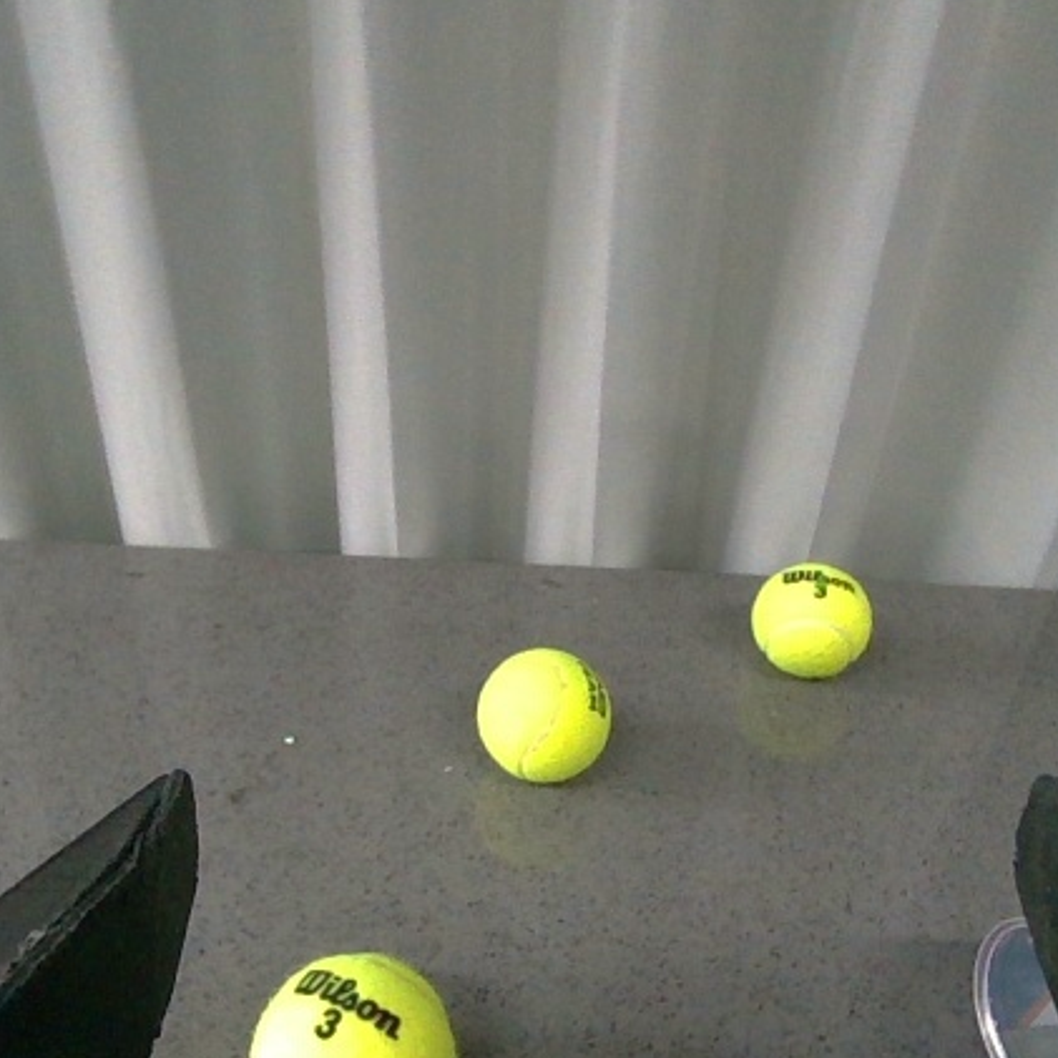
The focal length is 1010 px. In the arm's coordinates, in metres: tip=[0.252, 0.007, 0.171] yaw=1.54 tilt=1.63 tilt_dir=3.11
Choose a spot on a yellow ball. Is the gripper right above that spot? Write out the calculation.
Yellow ball: pixel (353, 1049)
Where the gripper would land: below the picture
Offset right in the picture ≈ -0.052 m
Offset up in the picture ≈ 0.137 m
Picture right, in the arm's axes = (cos(yaw), sin(yaw)) = (cos(1.54), sin(1.54)) = (0.031, 1.000)
Picture up, in the arm's axes = (-sin(yaw), cos(yaw)) = (-1.000, 0.031)
Move = offset right × picture right + offset up × picture up = -0.052 × (0.031, 1.000) + 0.137 × (-1.000, 0.031) = (-0.139, -0.048) m
Goal = tip + move = (0.252, 0.007) + (-0.139, -0.048) = (0.113, -0.041) m
Length of the move = √((-0.139)² + (-0.048)²) = 0.147 m
Lined up (within 0.02 m)? 0.147 ≥ 0.02, so no
